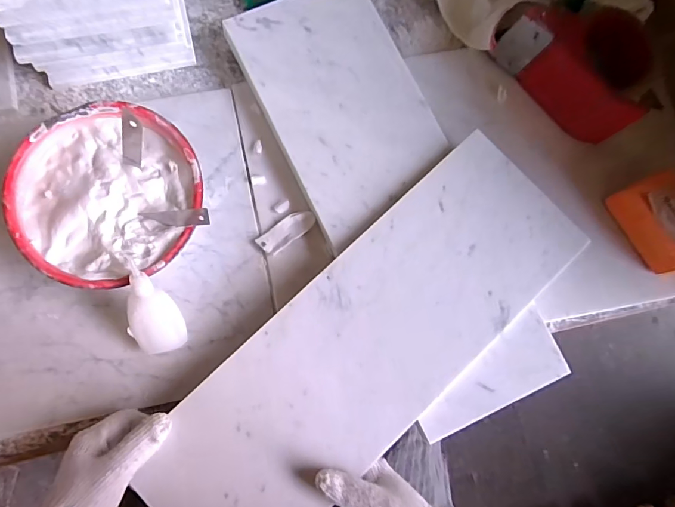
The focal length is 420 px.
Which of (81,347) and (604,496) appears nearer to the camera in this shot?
(81,347)

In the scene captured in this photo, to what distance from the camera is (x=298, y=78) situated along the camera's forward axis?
0.438m

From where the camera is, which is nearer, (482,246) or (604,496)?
(482,246)

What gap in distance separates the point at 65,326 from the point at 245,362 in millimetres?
179

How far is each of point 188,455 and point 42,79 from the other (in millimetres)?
409

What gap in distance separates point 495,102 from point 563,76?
0.062 metres

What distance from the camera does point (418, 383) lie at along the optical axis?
0.377 m

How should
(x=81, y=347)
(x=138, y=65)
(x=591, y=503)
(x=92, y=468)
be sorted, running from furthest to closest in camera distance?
(x=591, y=503) → (x=138, y=65) → (x=81, y=347) → (x=92, y=468)

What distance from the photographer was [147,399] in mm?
353

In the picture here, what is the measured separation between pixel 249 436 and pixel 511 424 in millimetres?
1060

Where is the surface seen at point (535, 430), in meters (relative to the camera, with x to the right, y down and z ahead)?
(0.532, 0.492, 1.184)

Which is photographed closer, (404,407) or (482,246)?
(404,407)

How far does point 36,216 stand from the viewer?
0.339 m

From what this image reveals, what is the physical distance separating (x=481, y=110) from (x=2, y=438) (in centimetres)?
58.5

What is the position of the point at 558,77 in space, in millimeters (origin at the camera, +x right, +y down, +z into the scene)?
(217, -173, 474)

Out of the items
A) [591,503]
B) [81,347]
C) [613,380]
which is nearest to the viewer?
[81,347]

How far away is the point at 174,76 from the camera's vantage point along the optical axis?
17.55 inches

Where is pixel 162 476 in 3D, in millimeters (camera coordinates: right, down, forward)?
(-147, 187, 316)

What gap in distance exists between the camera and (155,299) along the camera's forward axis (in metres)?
0.333

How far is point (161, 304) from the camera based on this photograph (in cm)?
33.7

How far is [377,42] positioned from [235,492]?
460mm

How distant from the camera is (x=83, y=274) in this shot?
0.329m

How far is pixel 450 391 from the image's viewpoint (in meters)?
0.386
